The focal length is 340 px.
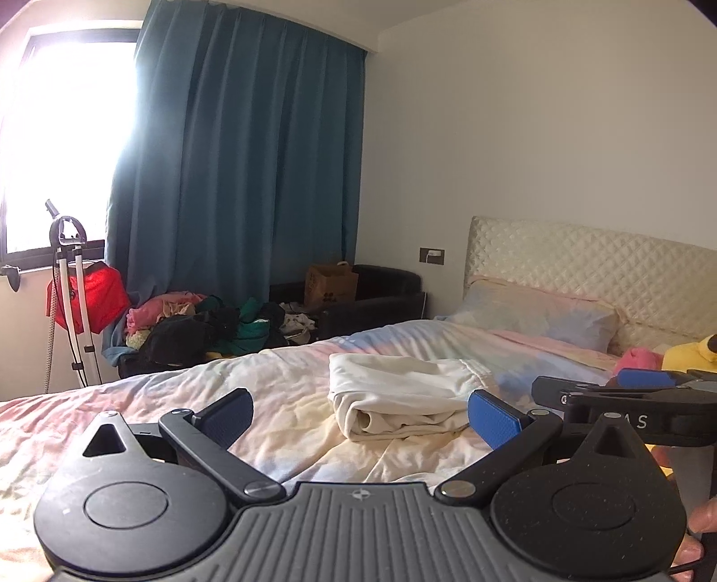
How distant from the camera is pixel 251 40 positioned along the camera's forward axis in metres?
1.465

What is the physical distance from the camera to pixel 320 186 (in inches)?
82.24

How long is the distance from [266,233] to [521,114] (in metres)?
1.563

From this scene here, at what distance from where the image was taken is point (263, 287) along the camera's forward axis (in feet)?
6.368

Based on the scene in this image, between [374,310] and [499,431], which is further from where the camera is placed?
[374,310]

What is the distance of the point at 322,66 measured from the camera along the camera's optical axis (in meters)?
1.837

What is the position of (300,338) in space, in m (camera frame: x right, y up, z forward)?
(-0.298, -0.134, 1.588)

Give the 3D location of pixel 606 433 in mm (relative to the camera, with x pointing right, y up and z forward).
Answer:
(73, -37, 75)

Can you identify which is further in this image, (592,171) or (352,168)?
(352,168)

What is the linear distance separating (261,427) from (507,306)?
1.032 metres

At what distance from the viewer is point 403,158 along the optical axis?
6.305 ft

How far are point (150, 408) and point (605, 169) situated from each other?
1836mm

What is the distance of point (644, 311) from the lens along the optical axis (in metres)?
1.042

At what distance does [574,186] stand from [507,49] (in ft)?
2.872

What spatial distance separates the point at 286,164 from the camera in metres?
1.886

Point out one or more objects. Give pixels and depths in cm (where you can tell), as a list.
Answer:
- cream garment (403, 399)
- pillow (538, 314): 118.4 cm
- bed (135, 417)
- curtain (242, 157): 168.0 cm

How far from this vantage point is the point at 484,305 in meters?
1.305

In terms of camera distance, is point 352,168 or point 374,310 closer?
point 374,310
